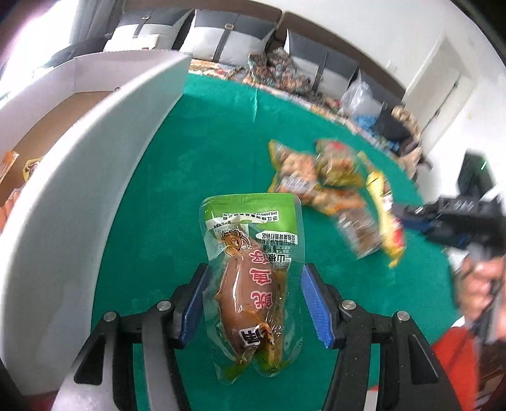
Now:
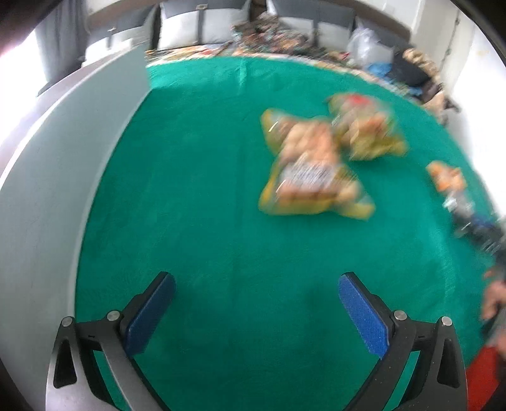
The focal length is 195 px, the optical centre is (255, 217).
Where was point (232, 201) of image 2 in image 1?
[246, 190]
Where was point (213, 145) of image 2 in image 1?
[234, 152]
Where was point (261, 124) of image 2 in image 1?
[268, 148]
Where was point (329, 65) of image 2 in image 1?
[321, 110]
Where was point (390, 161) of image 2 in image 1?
[352, 192]
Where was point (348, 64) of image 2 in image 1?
[338, 112]
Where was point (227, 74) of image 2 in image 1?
[244, 102]
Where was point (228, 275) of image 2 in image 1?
hidden
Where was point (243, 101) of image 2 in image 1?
[255, 128]
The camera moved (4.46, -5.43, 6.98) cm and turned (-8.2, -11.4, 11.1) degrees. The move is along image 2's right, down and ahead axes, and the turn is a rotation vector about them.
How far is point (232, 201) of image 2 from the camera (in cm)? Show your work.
In image 1: (246, 190)
Lens distortion: small
Without the rotation = (246, 190) rotated by (8.2, 11.4, -11.1) degrees = (277, 159)
Disparity in x = 277 - 232 = 45 px
Pixels from centre = 277 - 255 = 22 px
Depth = (focal length * move right - pixels from centre * move ahead) / disparity = (195 * 4.46 - 22 * 6.98) / 45 = (869.7 - 153.56) / 45 = 716.14 / 45 = 15.9 cm
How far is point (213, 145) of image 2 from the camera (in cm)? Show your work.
In image 1: (234, 152)
Lens distortion: small
Without the rotation = (234, 152) rotated by (8.2, 11.4, -11.1) degrees = (257, 122)
Disparity in x = 257 - 213 = 44 px
Pixels from centre = 257 - 255 = 2 px
Depth = (focal length * move right - pixels from centre * move ahead) / disparity = (195 * 4.46 - 2 * 6.98) / 44 = (869.7 - 13.96) / 44 = 855.74 / 44 = 19.4 cm
